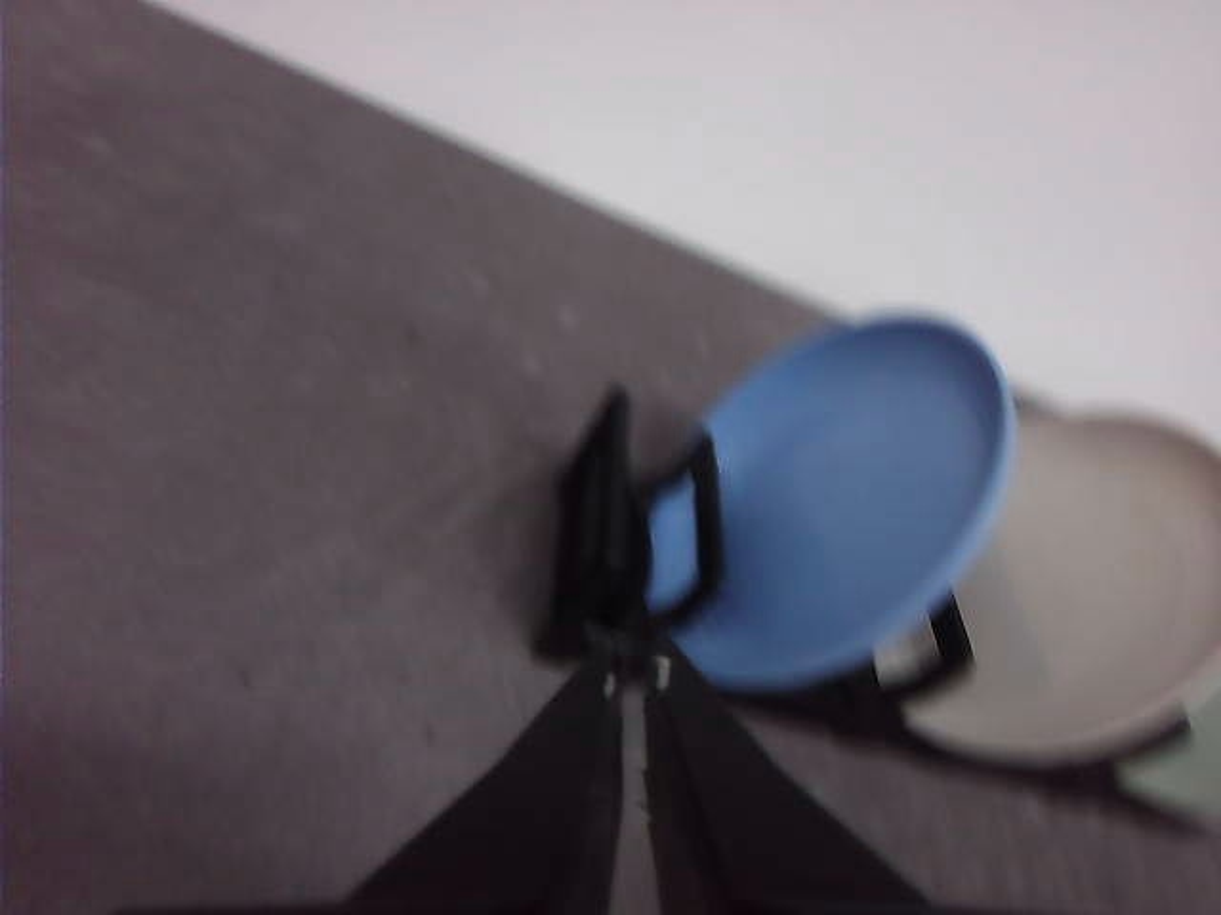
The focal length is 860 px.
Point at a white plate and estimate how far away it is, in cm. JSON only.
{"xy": [1092, 595], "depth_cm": 43.5}
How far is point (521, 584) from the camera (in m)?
0.422
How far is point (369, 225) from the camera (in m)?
0.575
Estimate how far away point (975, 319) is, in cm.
81.5
